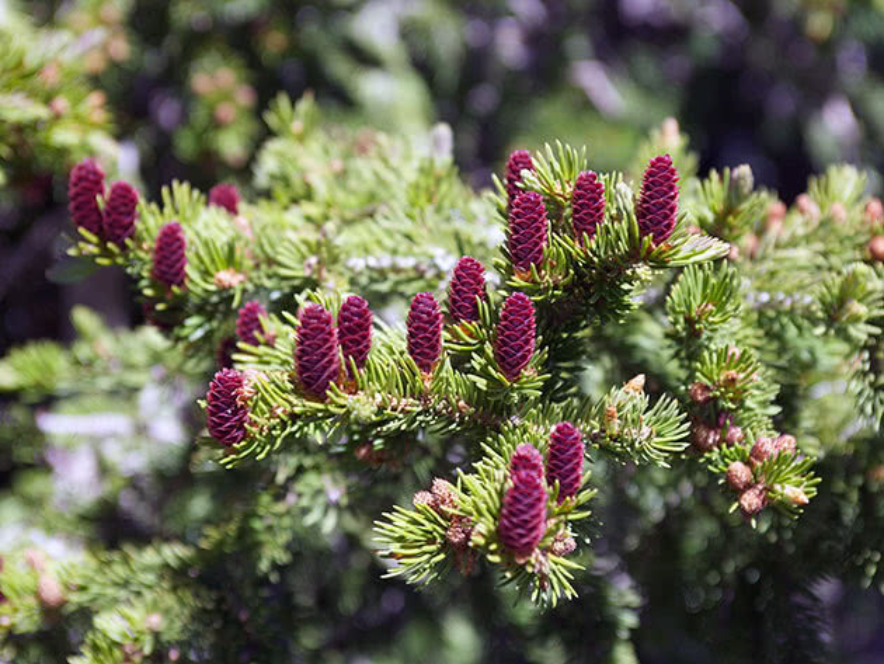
Operator: Whats the length of the young cone at (316, 350)
Report lengths in cm. Leave out the unit.
Robot: 2.7
Operator: Not the length, the width: how wide is the young cone at (316, 350)? Report lengths in cm. Leave out the unit.
Robot: 1.2
